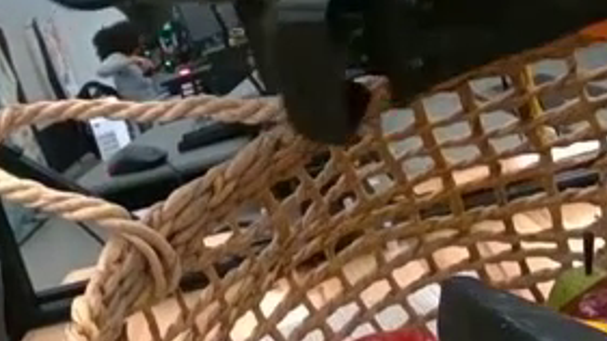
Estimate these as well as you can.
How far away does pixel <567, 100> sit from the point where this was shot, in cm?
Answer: 33.7 centimeters
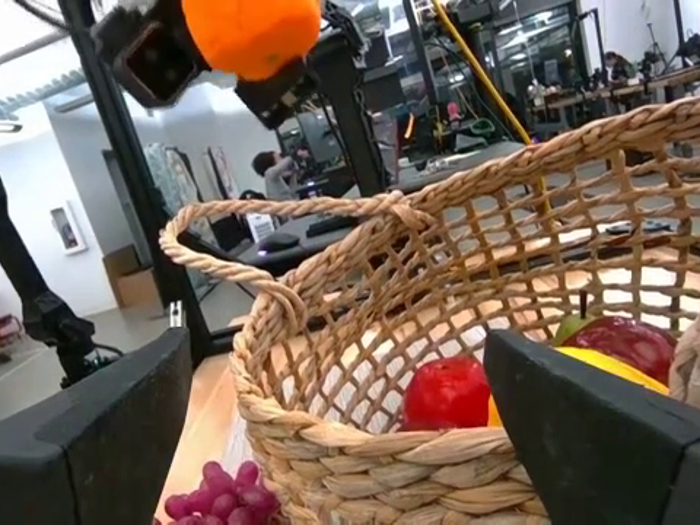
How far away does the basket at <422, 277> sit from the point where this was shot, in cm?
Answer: 36.7 centimeters
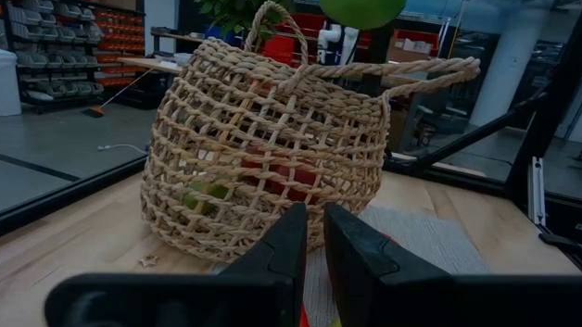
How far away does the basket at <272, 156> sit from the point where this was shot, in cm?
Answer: 26.5 centimeters
